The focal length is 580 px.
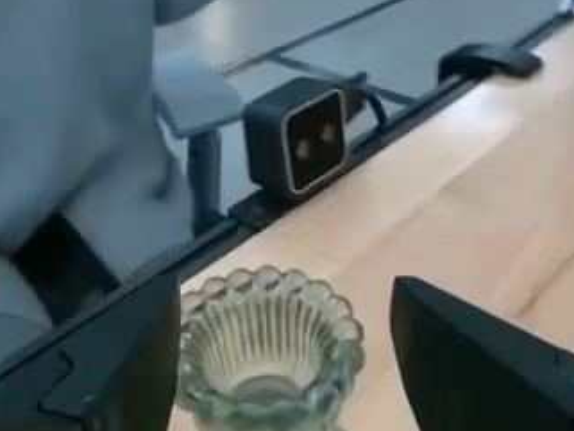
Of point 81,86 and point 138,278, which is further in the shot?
point 81,86

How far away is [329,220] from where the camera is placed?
28.5 cm

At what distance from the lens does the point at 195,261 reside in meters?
0.27

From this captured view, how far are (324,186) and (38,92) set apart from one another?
354 millimetres

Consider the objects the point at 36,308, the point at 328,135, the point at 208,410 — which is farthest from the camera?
the point at 36,308

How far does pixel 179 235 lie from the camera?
632 mm

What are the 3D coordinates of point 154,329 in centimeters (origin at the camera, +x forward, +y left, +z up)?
(8.3, 1.9, -1.7)

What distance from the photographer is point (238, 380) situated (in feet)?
0.39

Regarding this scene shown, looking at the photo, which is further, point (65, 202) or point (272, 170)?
point (65, 202)

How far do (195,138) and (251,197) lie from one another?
1.440 ft

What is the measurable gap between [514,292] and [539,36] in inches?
11.14

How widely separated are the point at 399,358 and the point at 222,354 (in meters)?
0.04

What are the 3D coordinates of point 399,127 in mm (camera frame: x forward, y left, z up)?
(352, -66, 52)

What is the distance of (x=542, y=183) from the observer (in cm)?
29.9

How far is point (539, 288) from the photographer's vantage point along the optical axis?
0.796 feet

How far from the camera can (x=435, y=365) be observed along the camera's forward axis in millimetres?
91

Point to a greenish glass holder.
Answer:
(269,385)

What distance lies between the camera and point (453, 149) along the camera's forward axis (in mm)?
329
